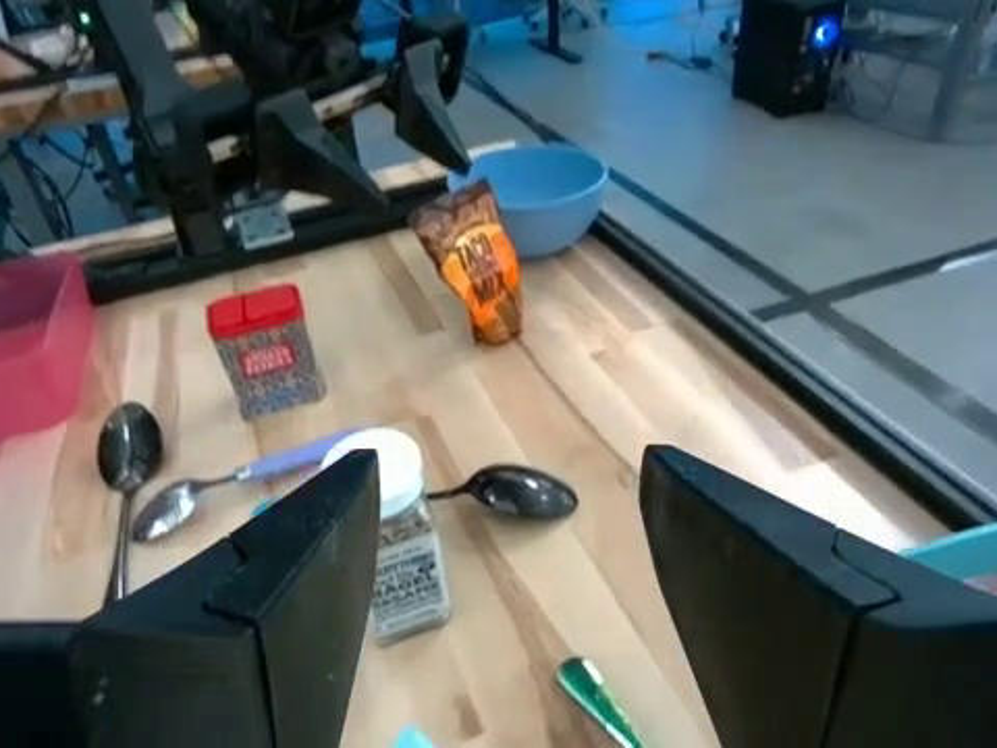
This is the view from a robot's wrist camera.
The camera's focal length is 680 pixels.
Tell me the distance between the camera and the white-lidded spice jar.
32.8 cm.
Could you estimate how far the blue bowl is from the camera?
69.0 cm.
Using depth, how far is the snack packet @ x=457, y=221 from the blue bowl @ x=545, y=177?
21.4 cm.
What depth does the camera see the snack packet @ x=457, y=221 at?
51.3 cm.
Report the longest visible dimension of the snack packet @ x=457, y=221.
12.2 cm.
